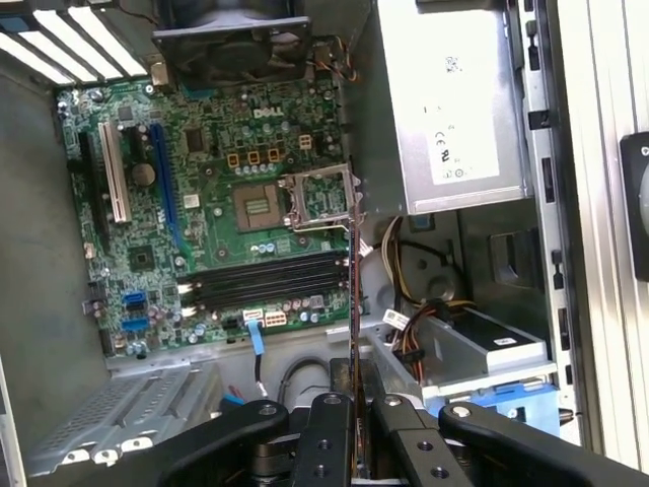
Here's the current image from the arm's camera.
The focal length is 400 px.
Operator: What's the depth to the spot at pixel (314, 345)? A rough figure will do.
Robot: The camera is 0.40 m from the spot at pixel (314, 345).
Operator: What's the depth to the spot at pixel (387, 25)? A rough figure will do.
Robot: The camera is 0.23 m from the spot at pixel (387, 25).
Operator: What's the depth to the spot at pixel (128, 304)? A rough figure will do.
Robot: The camera is 0.36 m from the spot at pixel (128, 304).
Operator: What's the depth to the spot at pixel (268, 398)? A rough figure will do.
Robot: The camera is 0.39 m from the spot at pixel (268, 398).
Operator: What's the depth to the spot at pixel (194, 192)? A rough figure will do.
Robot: The camera is 0.36 m from the spot at pixel (194, 192).
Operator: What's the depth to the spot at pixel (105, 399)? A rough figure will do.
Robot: The camera is 0.32 m from the spot at pixel (105, 399).
